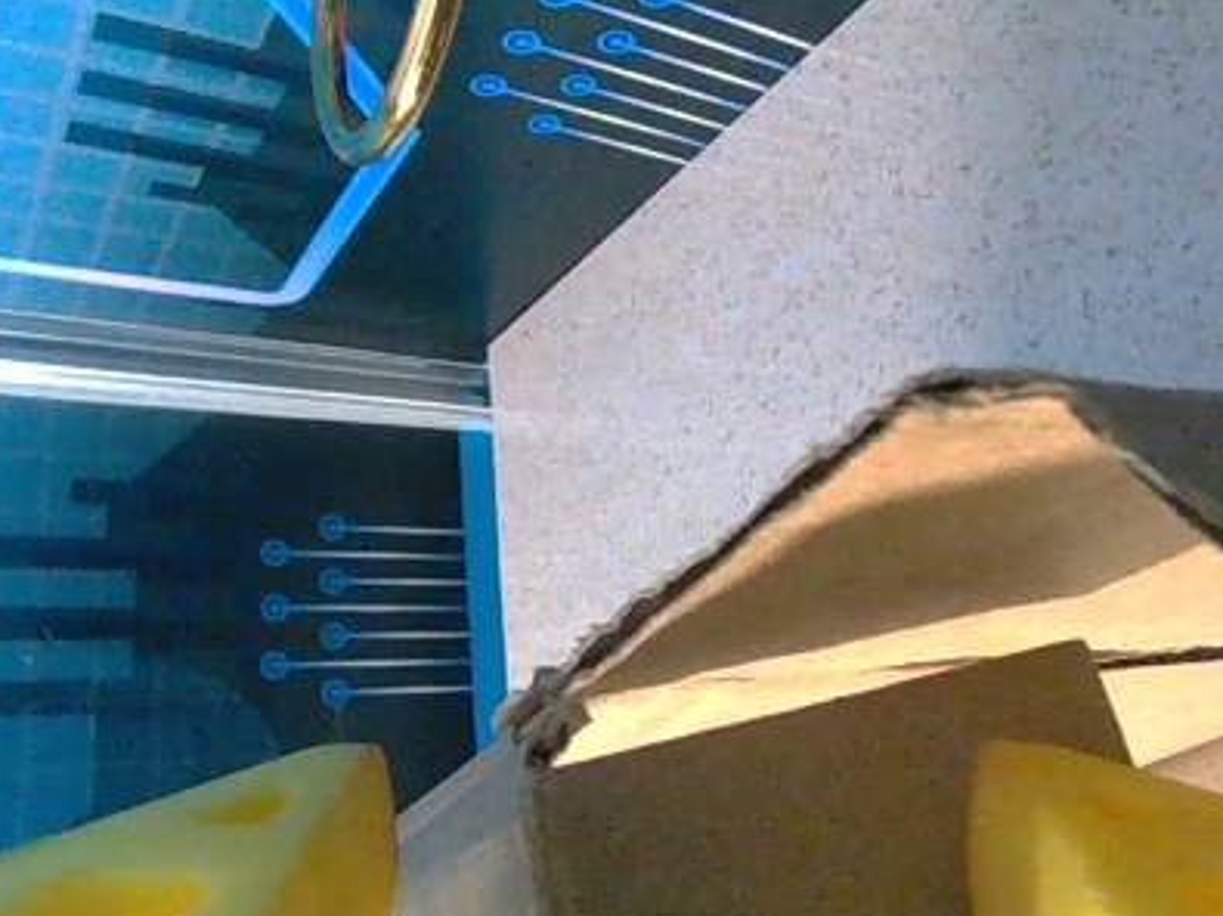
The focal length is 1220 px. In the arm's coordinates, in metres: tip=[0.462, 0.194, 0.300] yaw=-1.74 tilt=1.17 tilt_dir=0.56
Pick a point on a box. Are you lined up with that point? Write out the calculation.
Box: at (695, 877)
Where the gripper would land if lowered straight down: (768, 801)
Gap right in the image ≈ -0.003 m
Gap up in the image ≈ -0.006 m
Image right, in the arm's axes = (cos(yaw), sin(yaw)) = (cos(-1.74), sin(-1.74)) = (-0.168, -0.986)
Image up, in the arm's axes = (-sin(yaw), cos(yaw)) = (0.986, -0.168)
Move = gap right × image right + gap up × image up = -0.003 × (-0.168, -0.986) + (-0.006) × (0.986, -0.168) = (-0.005, 0.004) m
New position = tip + move = (0.462, 0.194) + (-0.005, 0.004) = (0.457, 0.198) m
Distance to move = √((-0.005)² + 0.004²) = 0.006 m
Lined up (within 0.02 m)? 0.006 < 0.02, so yes
